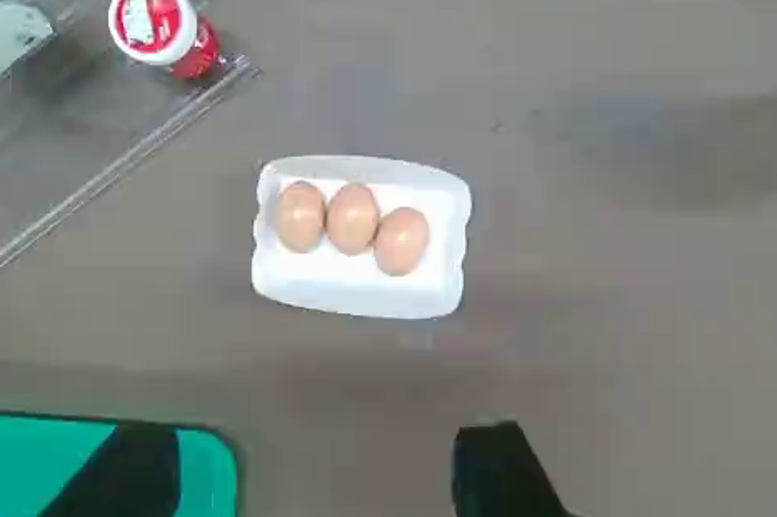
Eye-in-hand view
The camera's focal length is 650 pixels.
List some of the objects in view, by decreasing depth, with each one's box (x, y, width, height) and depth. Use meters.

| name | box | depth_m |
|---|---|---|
| white tray | [252, 155, 220, 164] | 0.533 |
| brown egg | [375, 207, 55, 70] | 0.513 |
| brown egg | [327, 183, 53, 72] | 0.512 |
| brown egg | [275, 182, 50, 71] | 0.511 |

